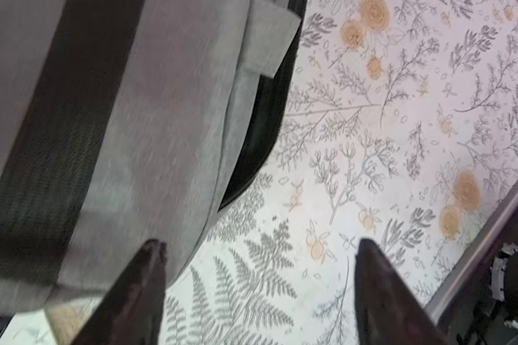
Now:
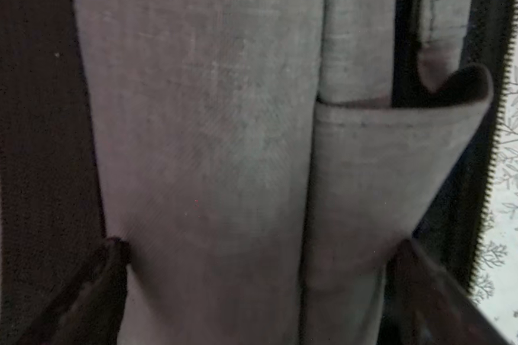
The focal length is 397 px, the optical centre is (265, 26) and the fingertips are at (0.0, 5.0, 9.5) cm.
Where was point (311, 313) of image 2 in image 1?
[238, 83]
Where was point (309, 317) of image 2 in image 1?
[237, 85]
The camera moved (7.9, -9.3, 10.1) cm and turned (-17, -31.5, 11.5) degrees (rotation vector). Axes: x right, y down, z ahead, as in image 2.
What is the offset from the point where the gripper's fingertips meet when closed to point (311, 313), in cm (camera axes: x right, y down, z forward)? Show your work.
Match in image 1: (238, 83)
Lens distortion: small
Corrected for the turn = (238, 83) rotated by (17, 31.5, -11.5) degrees = (474, -58)
Disparity in y = -58 - 313 = -371 px
Pixels from centre = -58 - 26 = -84 px
Depth = (focal length * move down - pixels from centre * move ahead) / disparity = (397 * (-9.3) - (-84) * 10.1) / (-371) = (-3692.1 - (-848.4)) / (-371) = -2843.7 / (-371) = 7.7 cm
Right of the camera ~ 0.9 cm
Down from the camera ~ 5.2 cm
From the fingertips = (right, down, depth) - fingertips = (0.9, 5.2, 7.7) - (0.0, 5.0, 9.5) = (0.9, 0.2, -1.8) cm
Between the fingers? yes
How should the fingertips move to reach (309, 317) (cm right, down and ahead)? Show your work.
Match in image 1: (237, 85)
Lens distortion: small
Corrected for the turn = (237, 85) rotated by (17, 31.5, -11.5) degrees = (473, -56)
Disparity in y = -56 - 317 = -373 px
Pixels from centre = -56 - 26 = -82 px
Depth = (focal length * move down - pixels from centre * move ahead) / disparity = (397 * (-9.3) - (-82) * 10.1) / (-373) = (-3692.1 - (-828.2)) / (-373) = -2863.9 / (-373) = 7.7 cm
Right of the camera ~ 0.9 cm
Down from the camera ~ 5.3 cm
From the fingertips = (right, down, depth) - fingertips = (0.9, 5.3, 7.7) - (0.0, 5.0, 9.5) = (0.9, 0.3, -1.8) cm
Between the fingers? yes
